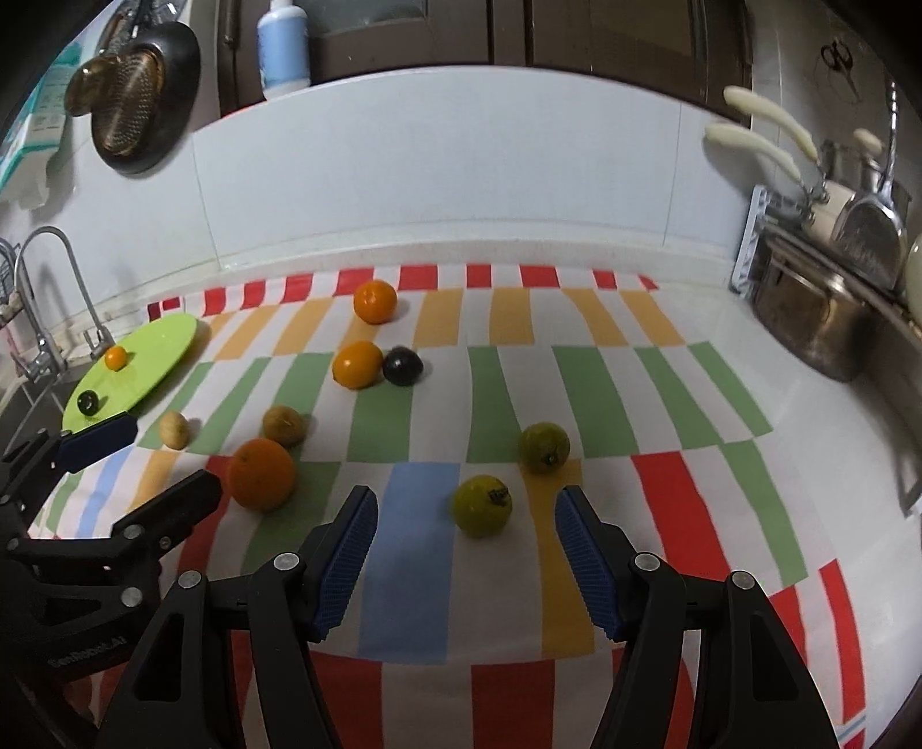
Question: Between the dark fruit located at (401, 367) and the small orange located at (376, 297), which one is actually smaller?
Answer: The dark fruit.

Question: Okay, so there's the dark fruit located at (401, 367). Is the striped cloth located at (462, 643) closer to the camera than that, or farther?
Answer: Closer.

Question: relative to the camera, is the small orange located at (376, 297) farther or closer than the striped cloth located at (462, 643)?
Answer: Farther.

Question: Picture-wise, does getting the striped cloth located at (462, 643) to the small orange located at (376, 297) require moving it down or up?
Answer: Up.

Question: Which is it in the photo: is the striped cloth located at (462, 643) up or down from the dark fruit located at (401, 367)?
Answer: Down.

